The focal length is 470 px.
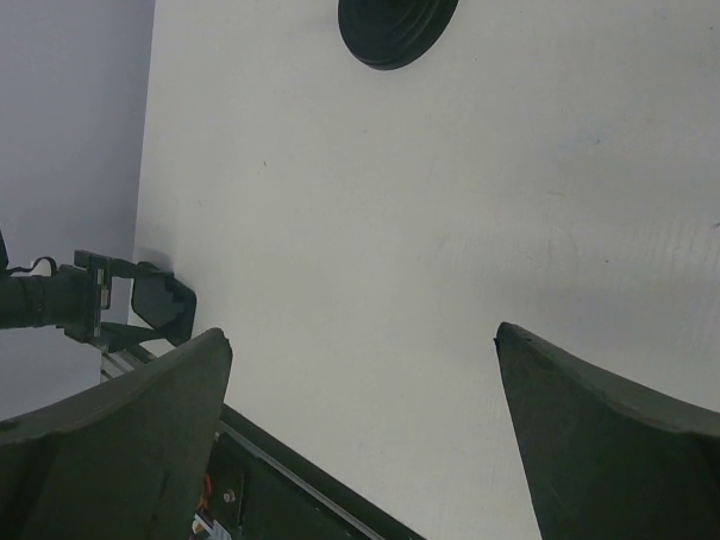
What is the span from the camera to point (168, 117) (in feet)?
2.04

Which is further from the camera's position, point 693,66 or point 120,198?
point 120,198

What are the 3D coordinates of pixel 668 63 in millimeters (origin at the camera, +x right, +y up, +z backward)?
(167, 112, -249)

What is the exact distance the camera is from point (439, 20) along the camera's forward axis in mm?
337

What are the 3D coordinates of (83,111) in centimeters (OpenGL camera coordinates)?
(-37.9, 21.8, -64.3)

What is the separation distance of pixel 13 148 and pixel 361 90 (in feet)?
1.60

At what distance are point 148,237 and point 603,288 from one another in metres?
0.59

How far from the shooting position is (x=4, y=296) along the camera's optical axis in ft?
1.53

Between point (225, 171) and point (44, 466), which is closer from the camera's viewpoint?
point (44, 466)

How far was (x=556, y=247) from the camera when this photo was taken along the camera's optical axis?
11.27 inches

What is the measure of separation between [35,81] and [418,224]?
0.56m

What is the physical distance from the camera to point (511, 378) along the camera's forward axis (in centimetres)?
13.4

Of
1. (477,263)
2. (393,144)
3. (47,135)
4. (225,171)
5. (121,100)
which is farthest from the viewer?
(121,100)

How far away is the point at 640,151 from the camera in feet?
0.84

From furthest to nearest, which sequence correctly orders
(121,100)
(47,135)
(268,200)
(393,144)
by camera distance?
1. (121,100)
2. (47,135)
3. (268,200)
4. (393,144)

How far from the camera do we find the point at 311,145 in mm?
436

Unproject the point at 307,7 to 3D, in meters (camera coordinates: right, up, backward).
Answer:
(-0.049, 0.248, -0.442)

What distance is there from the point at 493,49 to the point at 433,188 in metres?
0.10

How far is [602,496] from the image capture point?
8.2 centimetres

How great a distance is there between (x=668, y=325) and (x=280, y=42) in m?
0.42

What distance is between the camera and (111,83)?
2.157ft

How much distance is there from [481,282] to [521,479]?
0.13 meters

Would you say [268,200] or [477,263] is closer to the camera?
[477,263]
